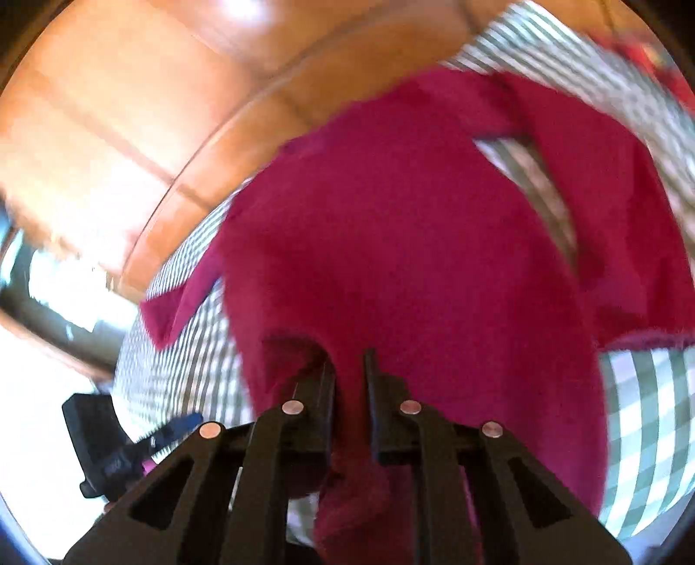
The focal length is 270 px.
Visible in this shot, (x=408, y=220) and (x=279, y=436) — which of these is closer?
(x=279, y=436)

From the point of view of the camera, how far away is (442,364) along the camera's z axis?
134 mm

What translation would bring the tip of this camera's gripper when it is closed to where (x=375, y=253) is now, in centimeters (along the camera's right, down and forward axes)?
(1.8, -6.3, 4.8)

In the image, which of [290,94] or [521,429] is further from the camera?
[290,94]

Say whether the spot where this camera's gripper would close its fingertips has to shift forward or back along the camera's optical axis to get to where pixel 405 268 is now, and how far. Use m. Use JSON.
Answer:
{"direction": "forward", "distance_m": 0.036}

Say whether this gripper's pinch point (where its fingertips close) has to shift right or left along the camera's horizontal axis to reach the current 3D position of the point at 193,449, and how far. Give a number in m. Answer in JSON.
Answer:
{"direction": "left", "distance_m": 0.044}

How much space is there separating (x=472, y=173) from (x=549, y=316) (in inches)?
4.74

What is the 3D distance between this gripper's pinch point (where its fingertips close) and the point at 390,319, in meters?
0.041

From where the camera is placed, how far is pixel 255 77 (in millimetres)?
386

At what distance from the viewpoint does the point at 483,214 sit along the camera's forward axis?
159 millimetres

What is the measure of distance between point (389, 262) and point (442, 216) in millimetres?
50

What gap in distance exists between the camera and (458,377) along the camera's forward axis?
0.416 ft

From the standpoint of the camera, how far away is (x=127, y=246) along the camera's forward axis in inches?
30.73

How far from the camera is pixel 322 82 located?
40.8 centimetres

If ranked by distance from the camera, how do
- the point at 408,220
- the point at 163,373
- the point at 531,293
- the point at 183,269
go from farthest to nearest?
the point at 183,269, the point at 163,373, the point at 408,220, the point at 531,293

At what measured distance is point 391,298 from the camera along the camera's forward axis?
160 millimetres

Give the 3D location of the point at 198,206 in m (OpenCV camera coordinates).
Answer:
(-0.432, -0.251, 0.665)

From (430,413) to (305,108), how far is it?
580 mm

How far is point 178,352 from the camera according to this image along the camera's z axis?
38.1 centimetres

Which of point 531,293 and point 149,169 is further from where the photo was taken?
point 149,169

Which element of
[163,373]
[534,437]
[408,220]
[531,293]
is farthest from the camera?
[163,373]

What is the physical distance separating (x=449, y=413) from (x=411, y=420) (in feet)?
0.199

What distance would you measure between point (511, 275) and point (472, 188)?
0.241 ft

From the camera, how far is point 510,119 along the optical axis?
0.183 metres

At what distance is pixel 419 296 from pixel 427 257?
27mm

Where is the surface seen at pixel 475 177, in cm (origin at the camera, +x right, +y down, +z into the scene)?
(9.7, -8.7, 17.2)

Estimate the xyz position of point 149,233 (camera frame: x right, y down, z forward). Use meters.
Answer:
(-0.691, -0.208, 0.734)
